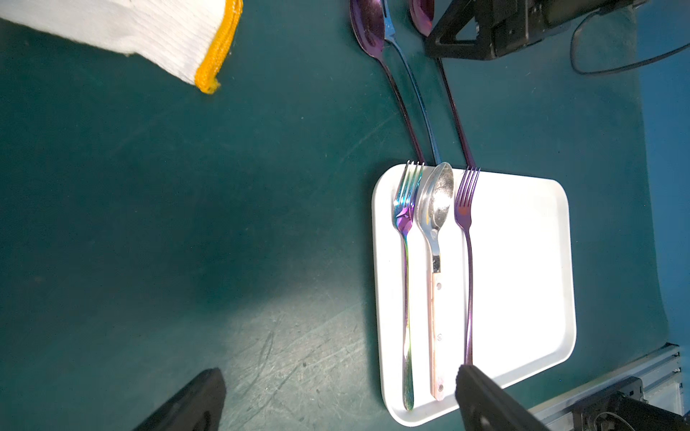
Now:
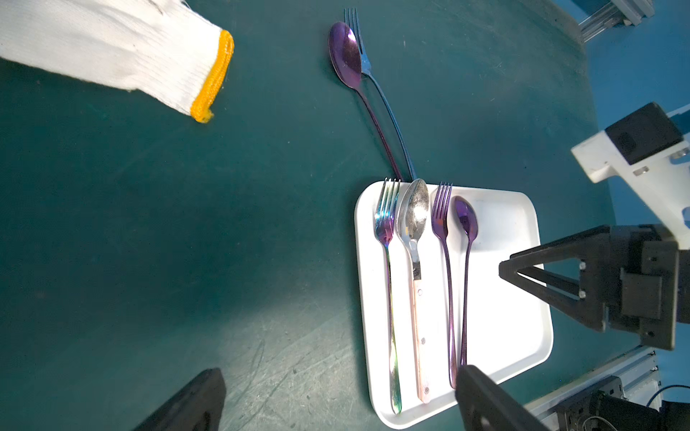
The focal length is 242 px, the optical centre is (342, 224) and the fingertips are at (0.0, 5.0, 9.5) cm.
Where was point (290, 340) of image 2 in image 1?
[300, 332]
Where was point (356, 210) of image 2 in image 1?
[374, 195]
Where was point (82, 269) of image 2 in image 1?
[80, 252]
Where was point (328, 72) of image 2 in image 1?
[348, 38]
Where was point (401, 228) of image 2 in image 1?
[422, 217]
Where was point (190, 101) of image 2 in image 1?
[194, 68]
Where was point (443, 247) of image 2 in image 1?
[465, 238]
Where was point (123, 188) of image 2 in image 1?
[123, 165]
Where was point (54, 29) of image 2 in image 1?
out of view
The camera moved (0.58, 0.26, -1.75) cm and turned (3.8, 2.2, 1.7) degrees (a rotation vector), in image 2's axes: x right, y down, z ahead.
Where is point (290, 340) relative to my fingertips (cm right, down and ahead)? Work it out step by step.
Match in image 1: (300, 332)
Lens distortion: small
Corrected for the turn = (300, 332) rotated by (-3.8, -2.2, -1.7) degrees = (292, 354)
Disparity in y = 354 - 340 = 14 px
Pixels from centre = 354 - 224 = 130 px
Depth = (focal length · move down - pixels from centre · move ahead) / disparity = (242 · 0.26 - 130 · (-1.75)) / 14 = (62.92 - (-227.5)) / 14 = 290.42 / 14 = 20.7 cm
Right of the camera ≈ -4.4 cm
Down from the camera ≈ 9.3 cm
Offset = (right, down, depth) - fingertips = (-4.4, 9.3, 20.7) - (0.0, 5.0, 9.5) = (-4.4, 4.3, 11.2) cm
Between the fingers? no
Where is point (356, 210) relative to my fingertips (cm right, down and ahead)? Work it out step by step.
Match in image 1: (374, 195)
Lens distortion: small
Corrected for the turn = (374, 195) rotated by (-3.8, -2.2, -1.7) degrees = (364, 210)
Disparity in x = 364 - 356 = 8 px, too small to triangulate
Depth by eye ≈ 23.0 cm
Right of the camera = (x - centre x) · depth / focal length = (356 - 342) · 23.0 / 242 = 1.3 cm
Down from the camera = (y - centre y) · depth / focal length = (210 - 224) · 23.0 / 242 = -1.3 cm
Offset = (right, down, depth) - fingertips = (1.3, -1.3, 23.0) - (0.0, 5.0, 9.5) = (1.3, -6.3, 13.5) cm
Between the fingers? no
